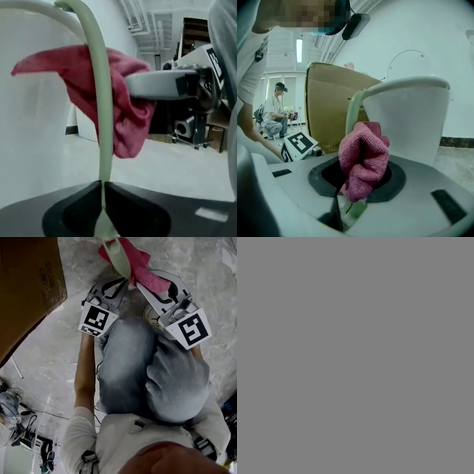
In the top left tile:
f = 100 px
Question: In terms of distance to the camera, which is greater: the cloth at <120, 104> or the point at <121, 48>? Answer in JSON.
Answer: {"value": "point at <121, 48>"}

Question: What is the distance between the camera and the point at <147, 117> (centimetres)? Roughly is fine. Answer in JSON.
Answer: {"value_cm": 11}

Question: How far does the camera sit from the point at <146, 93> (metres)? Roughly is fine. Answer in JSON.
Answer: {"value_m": 0.10}

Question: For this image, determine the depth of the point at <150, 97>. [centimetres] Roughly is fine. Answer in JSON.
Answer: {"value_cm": 10}

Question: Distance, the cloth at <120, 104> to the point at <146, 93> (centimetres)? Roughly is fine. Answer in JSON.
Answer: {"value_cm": 3}

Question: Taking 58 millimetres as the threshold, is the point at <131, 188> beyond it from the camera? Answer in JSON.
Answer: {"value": true}

